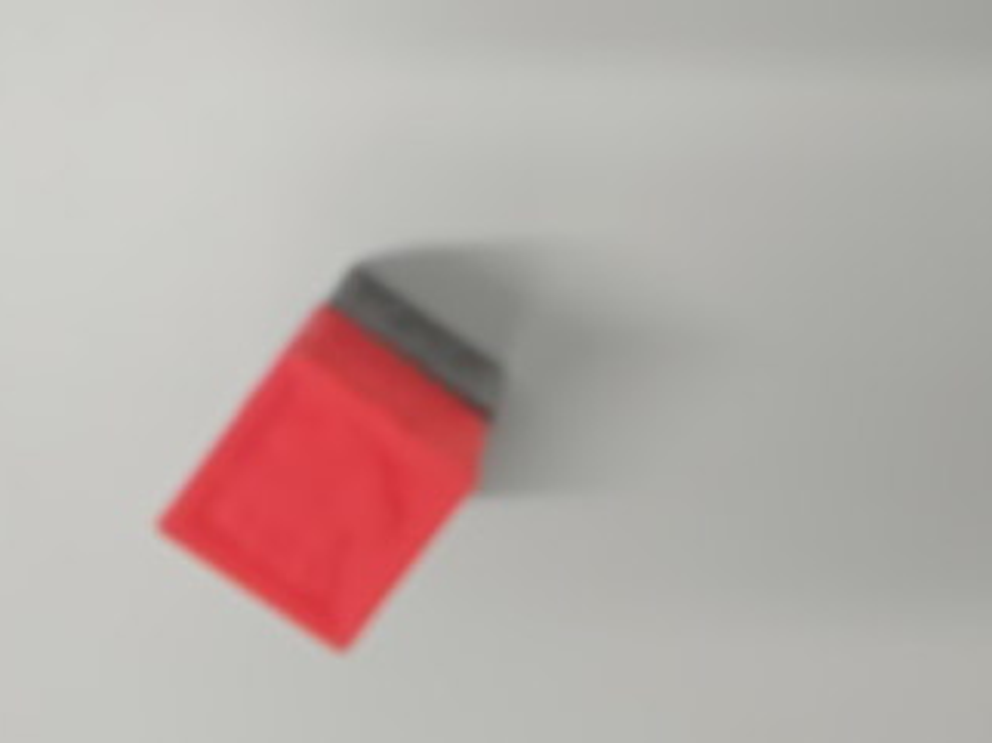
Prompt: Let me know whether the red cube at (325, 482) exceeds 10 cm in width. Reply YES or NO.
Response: NO

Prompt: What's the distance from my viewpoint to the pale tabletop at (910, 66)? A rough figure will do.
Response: 44 cm

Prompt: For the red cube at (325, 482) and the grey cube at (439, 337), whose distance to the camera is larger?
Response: the grey cube

